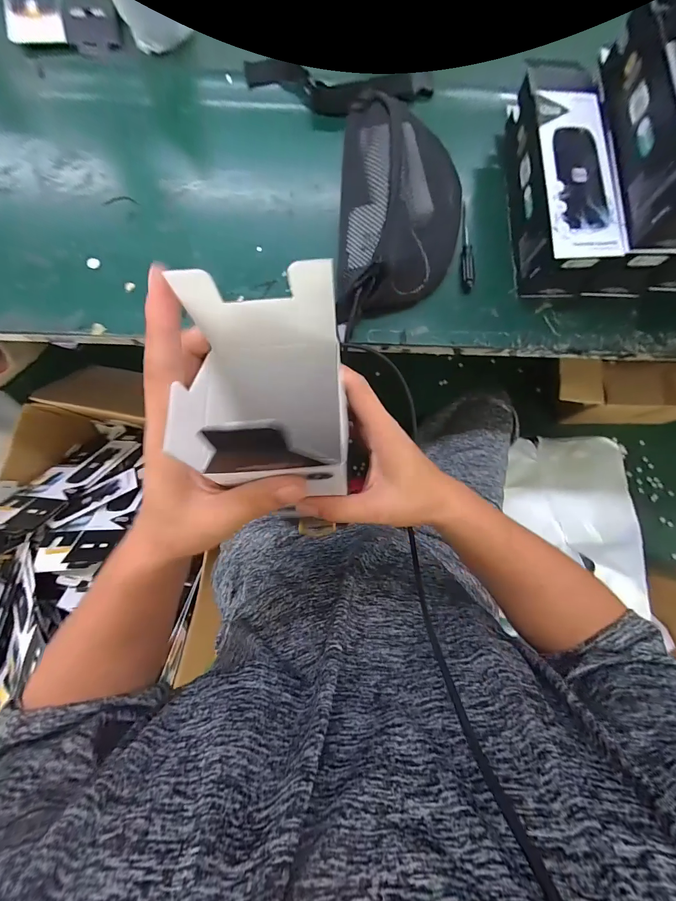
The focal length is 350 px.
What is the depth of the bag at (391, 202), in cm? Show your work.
Opposite edges: (363, 99), (349, 337)
Physical span ≈ 28.5 cm
Apparent span = sqrt((363 - 349)^2 + (337 - 99)^2) = 238 px
Distance = focal length * physical span / apparent span = 350 * 28.5 / 238 = 41.9 cm
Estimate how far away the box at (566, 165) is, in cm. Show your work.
Opposite edges: (546, 60), (572, 298)
Physical span ≈ 28.8 cm
Apparent span = sqrt((572 - 546)^2 + (298 - 60)^2) = 239 px
Distance = focal length * physical span / apparent span = 350 * 28.8 / 239 = 42.2 cm
